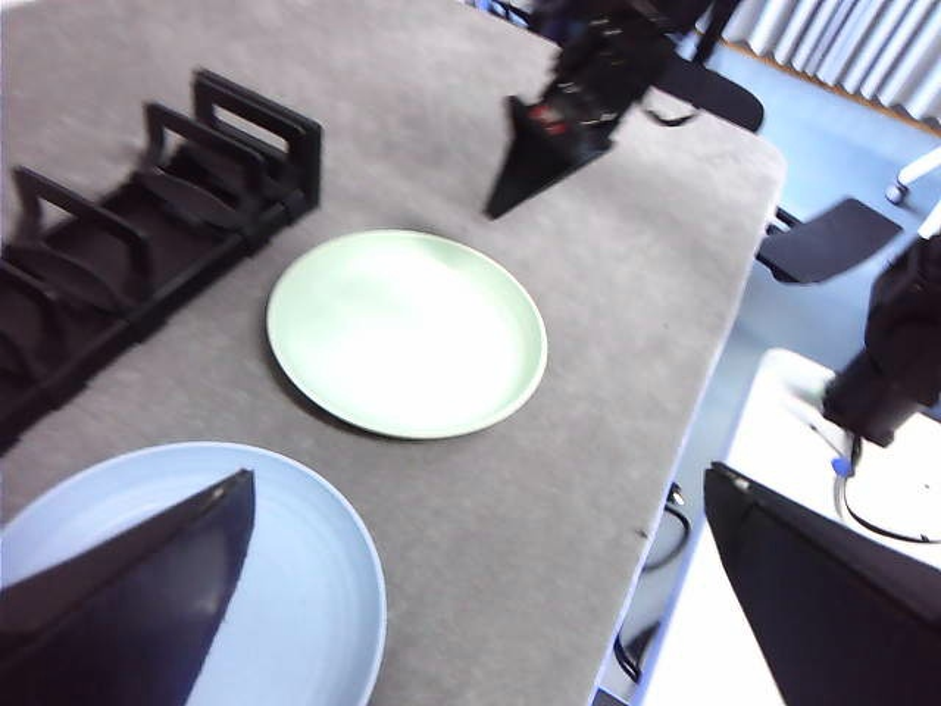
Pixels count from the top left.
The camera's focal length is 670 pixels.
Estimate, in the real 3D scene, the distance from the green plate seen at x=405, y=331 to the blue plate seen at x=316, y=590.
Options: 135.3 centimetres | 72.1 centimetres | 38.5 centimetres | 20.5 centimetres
20.5 centimetres
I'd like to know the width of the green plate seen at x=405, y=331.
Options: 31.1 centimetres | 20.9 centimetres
20.9 centimetres
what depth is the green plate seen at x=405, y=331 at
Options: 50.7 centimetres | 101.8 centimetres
50.7 centimetres
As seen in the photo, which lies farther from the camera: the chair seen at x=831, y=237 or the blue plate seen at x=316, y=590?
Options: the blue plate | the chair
the chair
